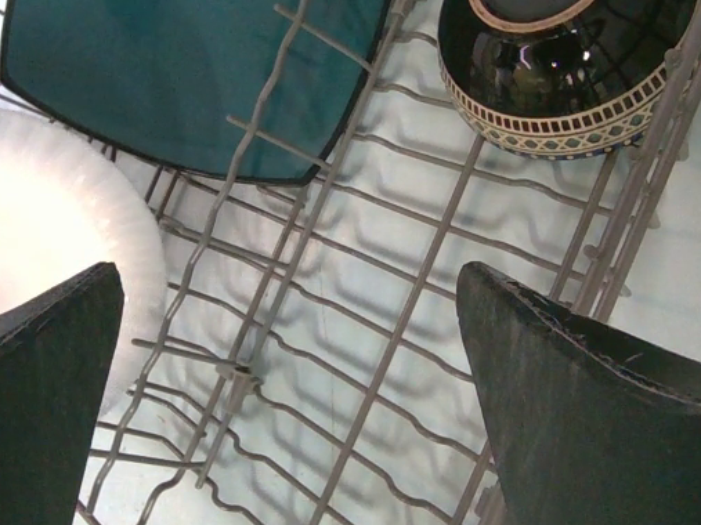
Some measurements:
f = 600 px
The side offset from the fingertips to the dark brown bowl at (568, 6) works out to 0.099 m to the right.
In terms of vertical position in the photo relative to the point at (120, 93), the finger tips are further down.
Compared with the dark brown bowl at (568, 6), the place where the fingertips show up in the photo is lower.
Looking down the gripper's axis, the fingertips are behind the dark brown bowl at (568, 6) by 0.105 m.
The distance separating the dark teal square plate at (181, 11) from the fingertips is 0.199 m.
